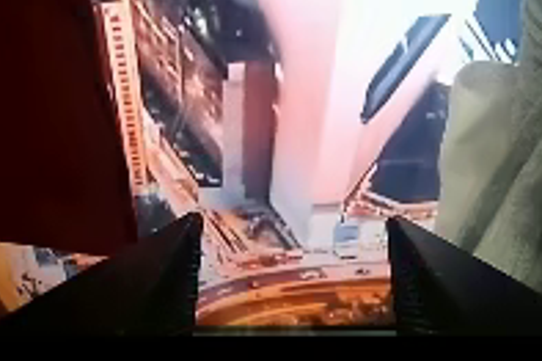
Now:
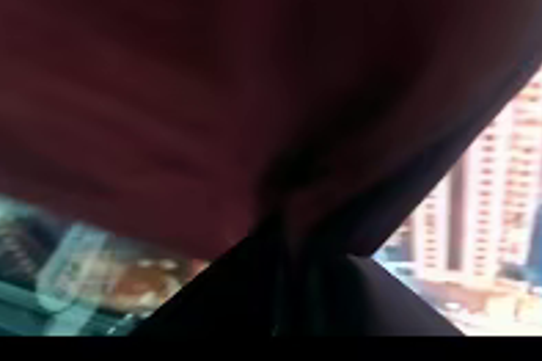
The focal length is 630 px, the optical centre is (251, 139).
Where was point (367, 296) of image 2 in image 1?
on the gripper
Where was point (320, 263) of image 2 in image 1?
on the gripper
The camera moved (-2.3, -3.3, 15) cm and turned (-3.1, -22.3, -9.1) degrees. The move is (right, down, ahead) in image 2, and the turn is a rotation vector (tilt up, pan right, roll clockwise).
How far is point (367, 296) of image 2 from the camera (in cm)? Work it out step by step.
In image 1: it moves with the camera, so can't triangulate
Estimated depth ≈ 11.2 cm
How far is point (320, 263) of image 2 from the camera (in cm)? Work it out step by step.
In image 1: it moves with the camera, so can't triangulate
Estimated depth ≈ 13.0 cm
